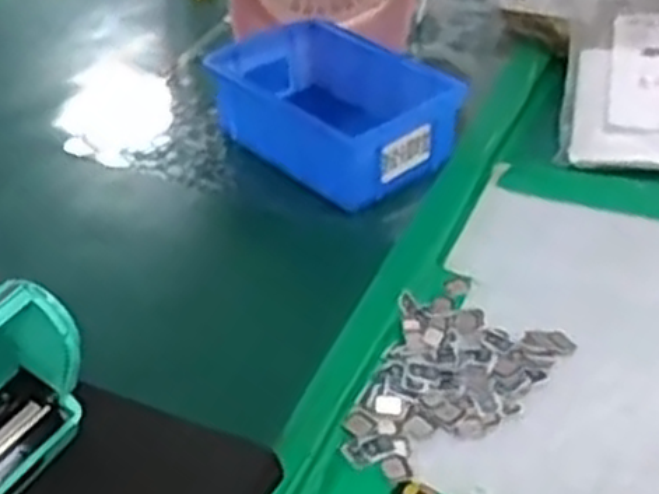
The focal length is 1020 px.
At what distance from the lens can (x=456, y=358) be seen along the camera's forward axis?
1.653 ft

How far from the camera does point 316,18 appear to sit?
27.06 inches

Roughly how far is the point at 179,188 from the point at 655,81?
0.319m

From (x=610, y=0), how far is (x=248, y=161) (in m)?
0.292

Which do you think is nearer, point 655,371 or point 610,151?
point 655,371

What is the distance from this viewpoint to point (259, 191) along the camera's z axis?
2.021 ft

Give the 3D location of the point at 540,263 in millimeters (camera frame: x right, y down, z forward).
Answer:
(116, 9, 566)

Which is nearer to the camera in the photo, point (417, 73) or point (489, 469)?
point (489, 469)

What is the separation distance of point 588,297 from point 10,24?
0.540 metres

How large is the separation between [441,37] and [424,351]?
1.133 feet

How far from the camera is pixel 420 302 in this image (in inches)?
21.19

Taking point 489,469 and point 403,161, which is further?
point 403,161

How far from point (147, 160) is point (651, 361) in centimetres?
32.0

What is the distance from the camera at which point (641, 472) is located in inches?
17.95

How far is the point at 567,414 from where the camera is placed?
0.482 m

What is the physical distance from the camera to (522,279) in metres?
0.557

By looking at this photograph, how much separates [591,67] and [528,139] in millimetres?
65

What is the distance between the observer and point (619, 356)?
1.689 feet

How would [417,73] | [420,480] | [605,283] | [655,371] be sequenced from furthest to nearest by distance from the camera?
[417,73]
[605,283]
[655,371]
[420,480]

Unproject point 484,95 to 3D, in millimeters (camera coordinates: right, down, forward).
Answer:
(110, -108, 726)

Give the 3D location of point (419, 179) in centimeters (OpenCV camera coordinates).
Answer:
(5.4, -4.1, 61.4)

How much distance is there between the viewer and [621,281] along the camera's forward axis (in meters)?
0.557

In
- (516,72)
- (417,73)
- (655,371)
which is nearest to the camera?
(655,371)
